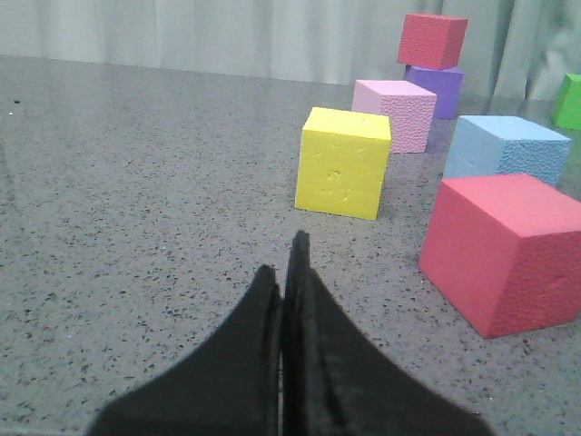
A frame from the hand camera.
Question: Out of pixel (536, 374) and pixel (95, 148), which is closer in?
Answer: pixel (536, 374)

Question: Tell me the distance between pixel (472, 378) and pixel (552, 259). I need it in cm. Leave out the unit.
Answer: 6.7

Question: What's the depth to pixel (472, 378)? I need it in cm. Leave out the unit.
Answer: 19.8

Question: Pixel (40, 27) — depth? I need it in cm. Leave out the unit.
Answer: 71.3

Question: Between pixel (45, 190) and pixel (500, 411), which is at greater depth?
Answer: pixel (45, 190)

